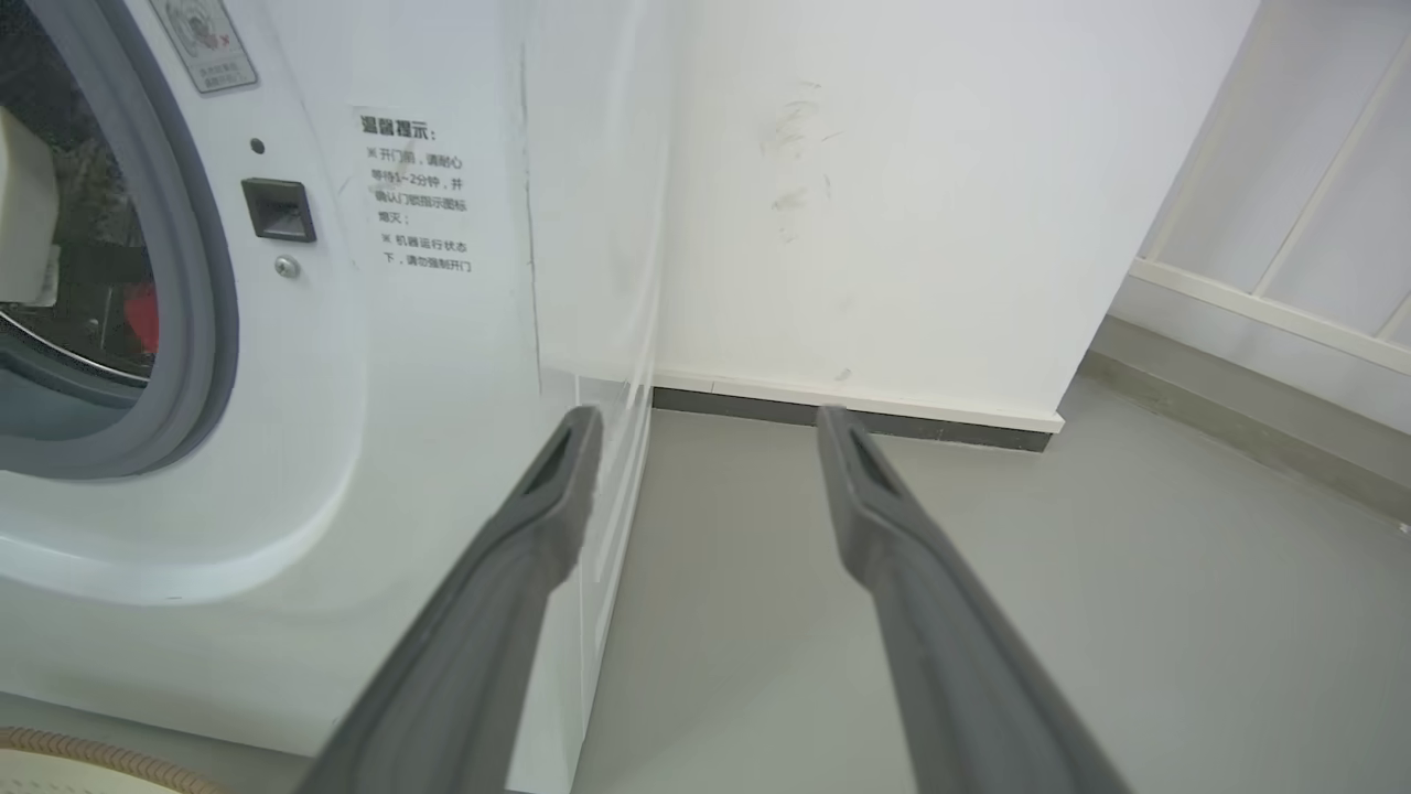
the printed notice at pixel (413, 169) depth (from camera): 16 cm.
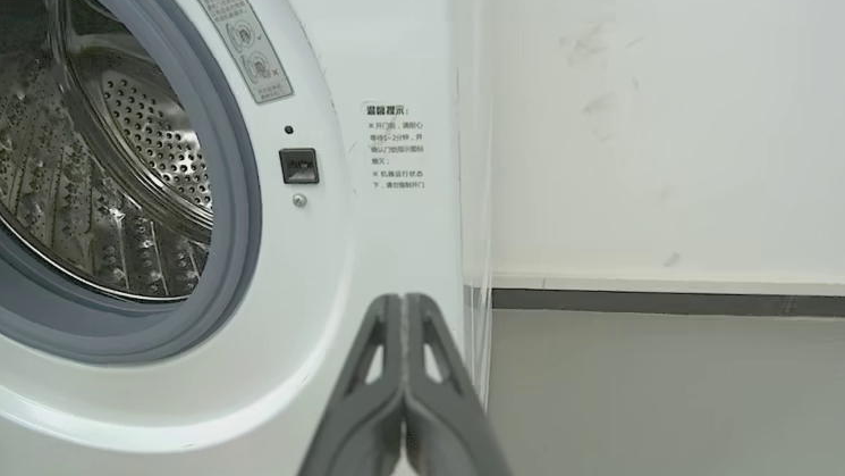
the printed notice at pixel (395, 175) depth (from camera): 31 cm.
